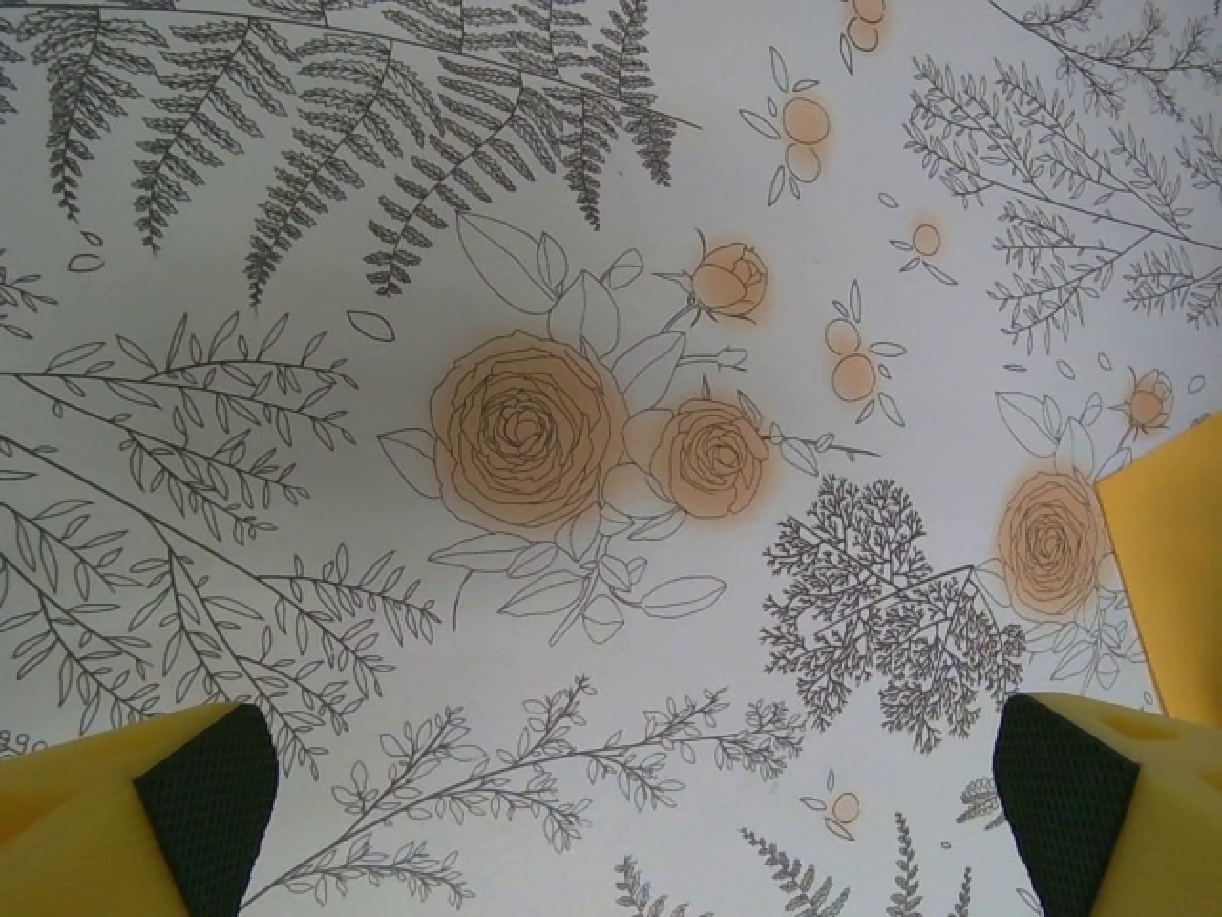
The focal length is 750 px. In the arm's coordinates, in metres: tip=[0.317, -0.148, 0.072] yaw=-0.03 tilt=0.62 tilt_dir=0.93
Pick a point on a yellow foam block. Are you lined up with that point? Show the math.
Yellow foam block: at (1165, 501)
Where the gripper would land if lowered straight down: (518, 646)
Offset right in the picture: about 0.194 m
Offset up in the picture: about 0.025 m
Picture right, in the arm's axes = (cos(yaw), sin(yaw)) = (cos(-0.03), sin(-0.03)) = (1.000, -0.030)
Picture up, in the arm's axes = (-sin(yaw), cos(yaw)) = (0.030, 1.000)
Move = offset right * picture right + offset up * picture up = 0.194 * (1.000, -0.030) + 0.025 * (0.030, 1.000) = (0.195, 0.019) m
Goal = tip + move = (0.317, -0.148) + (0.195, 0.019) = (0.512, -0.129) m
Length of the move = sqrt(0.195^2 + 0.019^2) = 0.196 m
Lined up (within 0.02 m)? 0.196 >= 0.02, so no
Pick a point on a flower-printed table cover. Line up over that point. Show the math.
Flower-printed table cover: at (592, 405)
Where the gripper would land if lowered straight down: (518, 646)
Offset right in the picture: about 0.017 m
Offset up in the picture: about 0.049 m
Picture right, in the arm's axes = (cos(yaw), sin(yaw)) = (cos(-0.03), sin(-0.03)) = (1.000, -0.030)
Picture up, in the arm's axes = (-sin(yaw), cos(yaw)) = (0.030, 1.000)
Move = offset right * picture right + offset up * picture up = 0.017 * (1.000, -0.030) + 0.049 * (0.030, 1.000) = (0.018, 0.048) m
Goal = tip + move = (0.317, -0.148) + (0.018, 0.048) = (0.335, -0.100) m
Length of the move = sqrt(0.018^2 + 0.048^2) = 0.051 m
Lined up before moving (within 0.02 m)? 0.051 >= 0.02, so no
